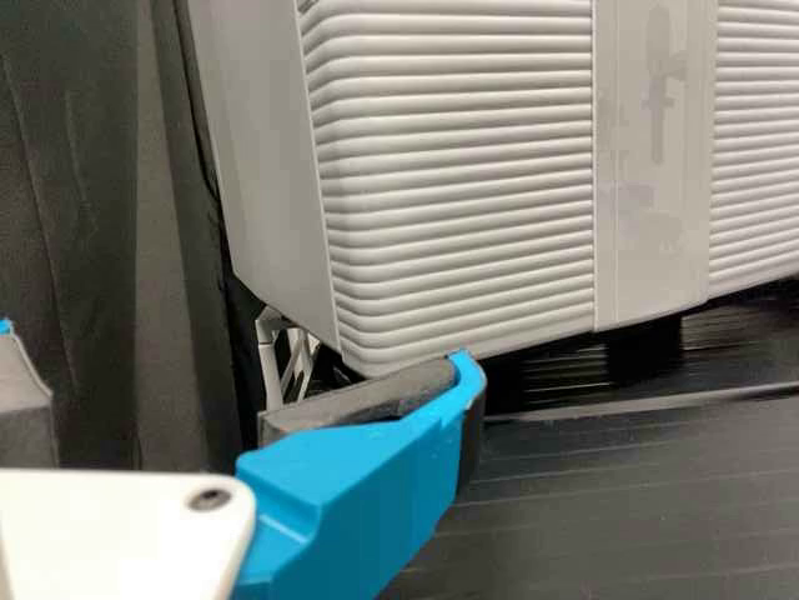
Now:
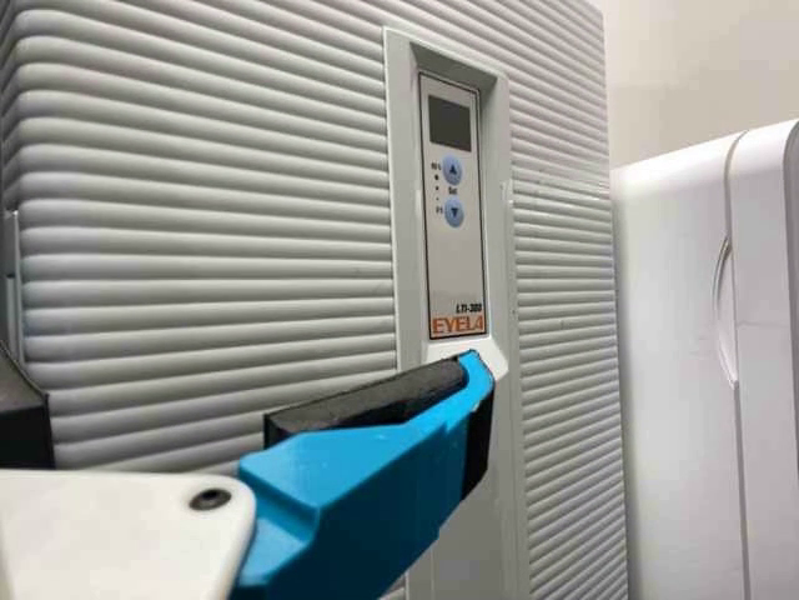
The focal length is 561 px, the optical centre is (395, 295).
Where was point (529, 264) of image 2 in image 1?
out of view
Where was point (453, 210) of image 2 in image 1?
out of view
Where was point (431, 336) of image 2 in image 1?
out of view
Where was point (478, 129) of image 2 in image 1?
out of view
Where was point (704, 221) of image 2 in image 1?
out of view
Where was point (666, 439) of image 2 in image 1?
out of view
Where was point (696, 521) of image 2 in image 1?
out of view
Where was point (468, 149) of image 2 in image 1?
out of view
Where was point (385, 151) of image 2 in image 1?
out of view
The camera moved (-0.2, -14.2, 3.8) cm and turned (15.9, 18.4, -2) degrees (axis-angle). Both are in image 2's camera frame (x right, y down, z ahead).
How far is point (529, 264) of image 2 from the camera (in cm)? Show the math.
In image 1: out of view, so can't triangulate
Depth ≈ 27.9 cm
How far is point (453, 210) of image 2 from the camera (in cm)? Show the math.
In image 1: out of view, so can't triangulate
Depth ≈ 24.6 cm
